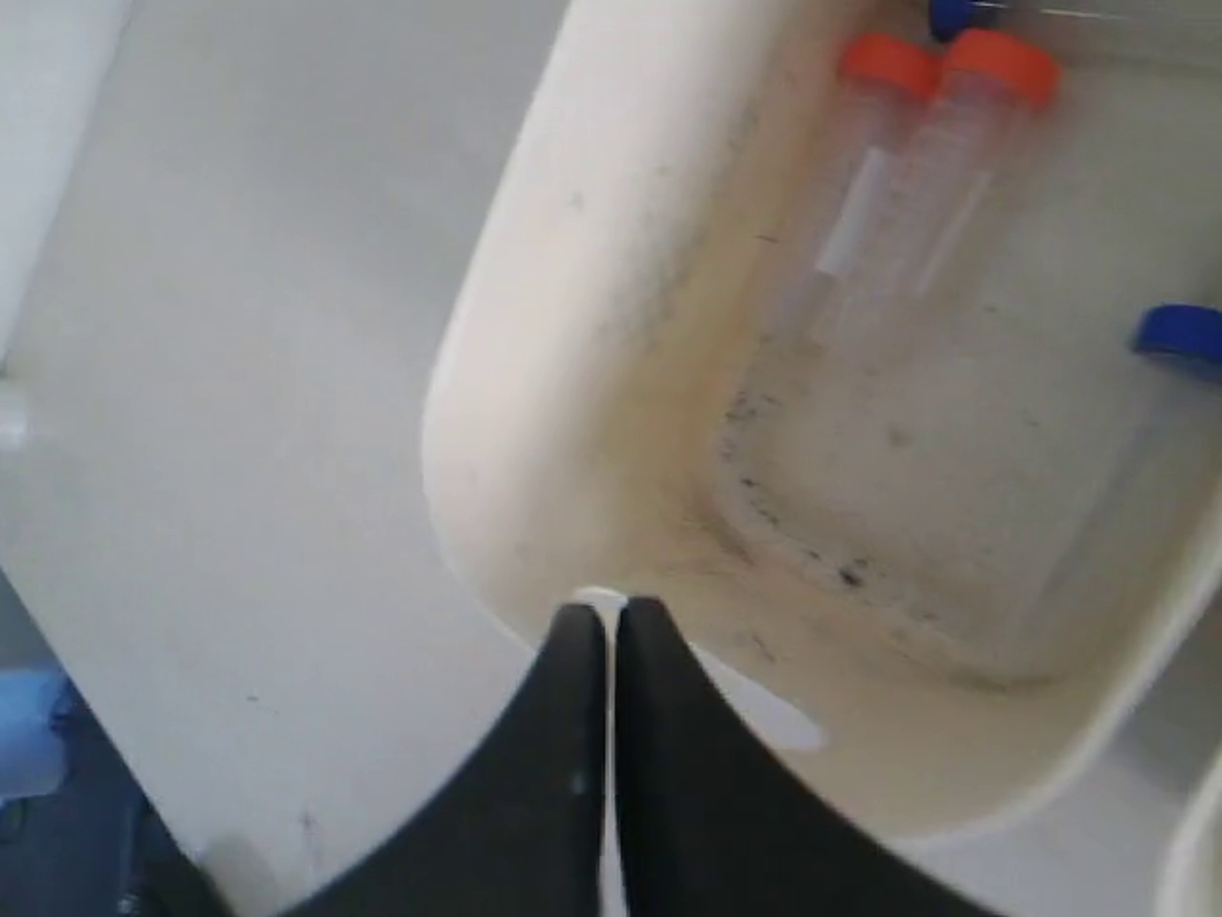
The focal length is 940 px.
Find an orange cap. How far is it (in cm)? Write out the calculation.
Pixel: (881, 58)
Edges: (846, 49), (937, 77)
Size in pixels = √((937 − 846)² + (77 − 49)²) = 95 px
Real size ≈ 3.3 cm
Distance = focal length × real size ÷ size in pixels = 940 × 3.3 ÷ 95 = 32.7 cm
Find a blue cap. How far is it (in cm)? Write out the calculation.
Pixel: (1177, 333)
Edges: (1174, 368), (1193, 304)
Size in pixels = √((1193 − 1174)² + (368 − 304)²) = 67 px
Real size ≈ 2.0 cm
Distance = focal length × real size ÷ size in pixels = 940 × 2.0 ÷ 67 = 28.1 cm
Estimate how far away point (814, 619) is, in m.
0.323
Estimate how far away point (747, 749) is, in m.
0.083
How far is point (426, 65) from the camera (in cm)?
48.5
